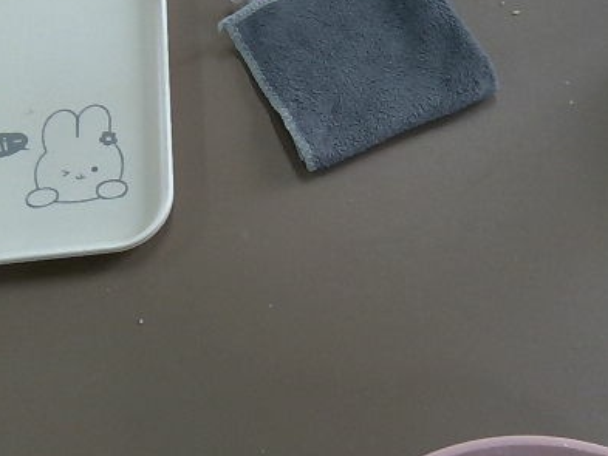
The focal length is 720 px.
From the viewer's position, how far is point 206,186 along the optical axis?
41.5 centimetres

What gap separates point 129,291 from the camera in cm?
39.6

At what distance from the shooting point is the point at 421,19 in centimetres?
42.5

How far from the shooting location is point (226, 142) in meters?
0.424

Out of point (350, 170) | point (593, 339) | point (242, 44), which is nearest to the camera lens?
point (593, 339)

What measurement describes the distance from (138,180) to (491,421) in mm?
236

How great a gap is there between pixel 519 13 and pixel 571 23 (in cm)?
3.2

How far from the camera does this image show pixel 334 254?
39.4 centimetres

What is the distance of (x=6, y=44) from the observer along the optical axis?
1.511ft

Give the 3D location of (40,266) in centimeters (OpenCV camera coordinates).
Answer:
(-14.9, 2.2, 40.6)

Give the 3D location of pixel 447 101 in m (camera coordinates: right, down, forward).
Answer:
(0.081, -0.072, 0.407)

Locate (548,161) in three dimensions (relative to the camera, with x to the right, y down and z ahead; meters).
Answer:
(0.137, -0.037, 0.402)

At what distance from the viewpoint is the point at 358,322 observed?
380 millimetres

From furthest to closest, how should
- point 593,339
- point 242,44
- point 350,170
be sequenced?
point 242,44, point 350,170, point 593,339

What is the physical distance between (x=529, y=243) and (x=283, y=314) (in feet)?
0.455

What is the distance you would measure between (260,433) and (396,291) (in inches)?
4.08

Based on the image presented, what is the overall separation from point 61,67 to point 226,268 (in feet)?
0.564

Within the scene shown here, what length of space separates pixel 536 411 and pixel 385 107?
183 mm

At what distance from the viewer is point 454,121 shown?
1.367 ft

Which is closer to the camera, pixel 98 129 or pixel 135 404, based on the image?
pixel 135 404

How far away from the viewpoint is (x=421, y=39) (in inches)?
16.60

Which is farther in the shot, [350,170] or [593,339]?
[350,170]

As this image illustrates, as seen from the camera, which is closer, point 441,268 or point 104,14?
point 441,268
